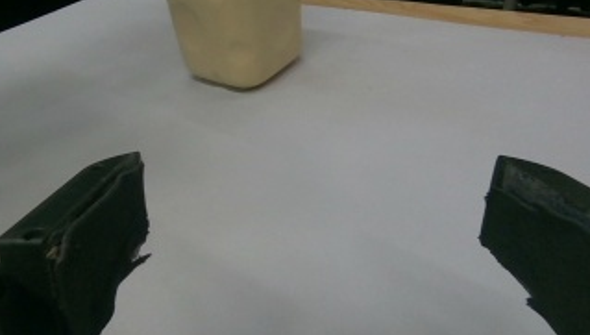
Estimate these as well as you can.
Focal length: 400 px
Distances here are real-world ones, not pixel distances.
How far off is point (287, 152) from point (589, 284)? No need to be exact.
Point (287, 152) lies at a distance from point (589, 284) of about 19 centimeters.
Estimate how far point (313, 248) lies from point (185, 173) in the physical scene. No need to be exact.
A straight line from point (185, 173) to point (313, 248) would be 10 centimeters long.
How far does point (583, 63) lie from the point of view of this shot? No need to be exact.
The distance from the camera to point (583, 63) is 30 centimeters.
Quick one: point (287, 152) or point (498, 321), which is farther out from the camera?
Ranking point (498, 321) and point (287, 152) by depth, the farther comes out as point (287, 152).
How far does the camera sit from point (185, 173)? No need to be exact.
The camera is separated from point (185, 173) by 25 centimeters.
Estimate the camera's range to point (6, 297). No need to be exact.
Point (6, 297) lies at roughly 6 centimeters from the camera.
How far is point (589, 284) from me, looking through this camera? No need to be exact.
The distance between the lens and point (589, 284) is 7 centimeters.
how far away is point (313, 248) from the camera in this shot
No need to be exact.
The z-distance from the camera to point (313, 248) is 19 centimeters.
